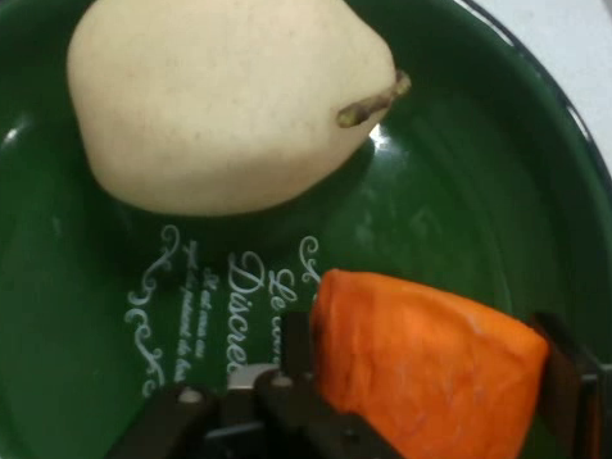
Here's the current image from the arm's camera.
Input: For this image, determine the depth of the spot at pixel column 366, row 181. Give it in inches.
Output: Looks like 10.2 inches.
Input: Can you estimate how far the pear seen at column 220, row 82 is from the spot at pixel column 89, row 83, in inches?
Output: Straight line: 1.3 inches.
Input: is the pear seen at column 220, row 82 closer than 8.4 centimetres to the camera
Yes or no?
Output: No
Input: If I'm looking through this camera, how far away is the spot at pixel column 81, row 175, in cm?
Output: About 25.3 centimetres from the camera.
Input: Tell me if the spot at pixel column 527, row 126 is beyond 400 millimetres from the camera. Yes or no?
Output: No
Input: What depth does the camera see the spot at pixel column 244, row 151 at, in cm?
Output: 20.1 centimetres or so.
